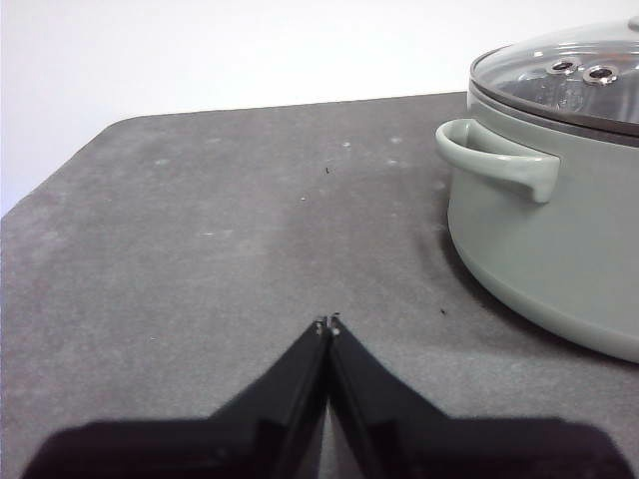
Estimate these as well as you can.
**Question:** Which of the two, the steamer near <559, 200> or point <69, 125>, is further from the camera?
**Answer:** point <69, 125>

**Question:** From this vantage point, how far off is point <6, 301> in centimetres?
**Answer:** 35.4

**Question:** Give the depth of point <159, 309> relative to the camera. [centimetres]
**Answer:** 33.5

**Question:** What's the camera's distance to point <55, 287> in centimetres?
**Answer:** 36.7

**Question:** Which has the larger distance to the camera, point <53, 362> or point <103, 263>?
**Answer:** point <103, 263>

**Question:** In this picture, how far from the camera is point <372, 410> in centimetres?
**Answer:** 8.1

